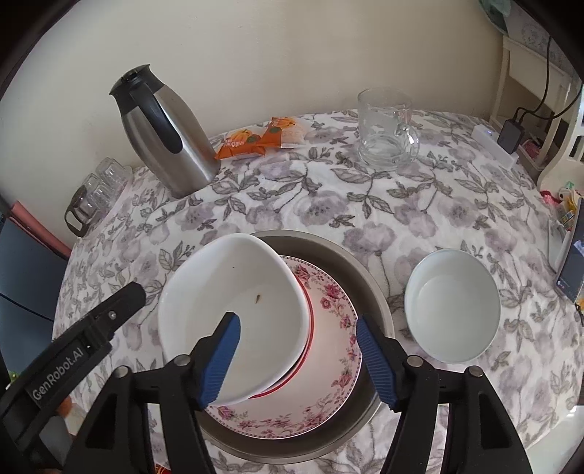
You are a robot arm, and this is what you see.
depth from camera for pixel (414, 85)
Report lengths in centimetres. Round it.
37 cm

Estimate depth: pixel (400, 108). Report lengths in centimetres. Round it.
23 cm

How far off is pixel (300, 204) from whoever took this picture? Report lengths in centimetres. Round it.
32 cm

